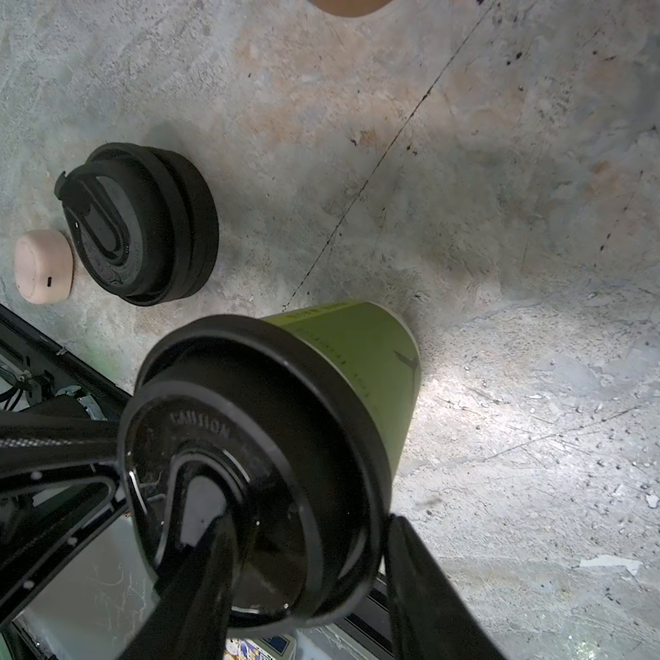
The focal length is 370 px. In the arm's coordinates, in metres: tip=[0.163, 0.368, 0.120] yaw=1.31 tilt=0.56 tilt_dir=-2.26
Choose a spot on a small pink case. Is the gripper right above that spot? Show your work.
Small pink case: at (43, 265)
Spot straight below the gripper: (304, 537)
Gap right in the image ≈ -0.281 m
Gap up in the image ≈ 0.044 m
Image right, in the arm's axes = (cos(yaw), sin(yaw)) = (cos(1.31), sin(1.31)) = (0.258, 0.966)
Image up, in the arm's axes = (-sin(yaw), cos(yaw)) = (-0.966, 0.258)
Move = gap right · image right + gap up · image up = -0.281 · (0.258, 0.966) + 0.044 · (-0.966, 0.258) = (-0.115, -0.260) m
Goal = tip + move = (0.163, 0.368) + (-0.115, -0.260) = (0.048, 0.108) m
Distance to move = √((-0.115)² + (-0.260)²) = 0.284 m
Lined up (within 0.02 m)? 0.284 ≥ 0.02, so no
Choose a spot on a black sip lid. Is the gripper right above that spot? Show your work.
Black sip lid: at (256, 457)
Spot straight below the gripper: (304, 537)
Gap right in the image ≈ -0.009 m
Gap up in the image ≈ 0.021 m
Image right, in the arm's axes = (cos(yaw), sin(yaw)) = (cos(1.31), sin(1.31)) = (0.258, 0.966)
Image up, in the arm's axes = (-sin(yaw), cos(yaw)) = (-0.966, 0.258)
Move = gap right · image right + gap up · image up = -0.009 · (0.258, 0.966) + 0.021 · (-0.966, 0.258) = (-0.023, -0.003) m
Goal = tip + move = (0.163, 0.368) + (-0.023, -0.003) = (0.140, 0.365) m
Distance to move = √((-0.023)² + (-0.003)²) = 0.023 m
Lined up (within 0.02 m)? 0.023 ≥ 0.02, so no
